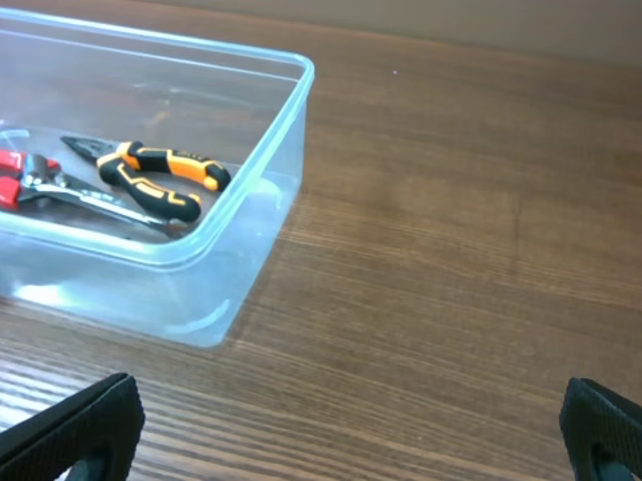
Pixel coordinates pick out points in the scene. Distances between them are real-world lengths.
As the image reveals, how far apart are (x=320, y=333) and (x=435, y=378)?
7.2cm

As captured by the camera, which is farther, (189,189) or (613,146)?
(613,146)

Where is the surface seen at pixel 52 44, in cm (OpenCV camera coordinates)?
(-19.9, -14.6, 33.5)

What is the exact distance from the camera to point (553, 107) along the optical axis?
1.451 ft

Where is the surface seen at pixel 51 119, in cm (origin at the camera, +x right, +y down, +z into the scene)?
(-23.3, -10.5, 39.3)

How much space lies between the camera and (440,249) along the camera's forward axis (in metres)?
0.307

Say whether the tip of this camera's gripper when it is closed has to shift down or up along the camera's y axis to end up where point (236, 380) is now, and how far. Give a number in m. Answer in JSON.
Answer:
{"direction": "down", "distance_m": 0.042}

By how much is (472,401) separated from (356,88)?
34.2 centimetres

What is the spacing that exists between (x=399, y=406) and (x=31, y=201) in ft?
0.964

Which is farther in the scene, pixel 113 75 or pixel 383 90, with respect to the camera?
pixel 383 90

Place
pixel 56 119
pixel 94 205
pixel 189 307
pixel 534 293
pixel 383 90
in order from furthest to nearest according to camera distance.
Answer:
pixel 383 90 → pixel 56 119 → pixel 94 205 → pixel 534 293 → pixel 189 307

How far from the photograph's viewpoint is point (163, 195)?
1.013 ft

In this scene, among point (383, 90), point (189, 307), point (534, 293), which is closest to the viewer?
point (189, 307)

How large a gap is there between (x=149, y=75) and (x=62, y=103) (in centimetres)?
10.0

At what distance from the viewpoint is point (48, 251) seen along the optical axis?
0.205m

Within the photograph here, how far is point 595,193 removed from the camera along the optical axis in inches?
13.72

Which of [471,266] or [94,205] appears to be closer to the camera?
[471,266]

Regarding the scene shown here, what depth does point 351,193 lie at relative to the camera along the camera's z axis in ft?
1.140

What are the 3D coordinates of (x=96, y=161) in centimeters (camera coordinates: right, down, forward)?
(-17.9, -6.4, 36.2)

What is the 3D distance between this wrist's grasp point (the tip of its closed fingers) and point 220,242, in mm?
132

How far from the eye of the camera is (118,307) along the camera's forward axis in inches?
9.47

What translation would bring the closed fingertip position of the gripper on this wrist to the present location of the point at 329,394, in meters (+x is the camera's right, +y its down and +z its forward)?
(-0.002, 0.049, 0.141)

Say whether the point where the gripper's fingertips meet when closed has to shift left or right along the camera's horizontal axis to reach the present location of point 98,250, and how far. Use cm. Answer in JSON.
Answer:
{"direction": "left", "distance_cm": 9.5}

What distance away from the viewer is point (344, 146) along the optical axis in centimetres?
39.0

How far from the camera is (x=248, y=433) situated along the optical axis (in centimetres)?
22.3

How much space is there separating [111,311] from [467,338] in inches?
8.11

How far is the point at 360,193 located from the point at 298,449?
0.649 ft
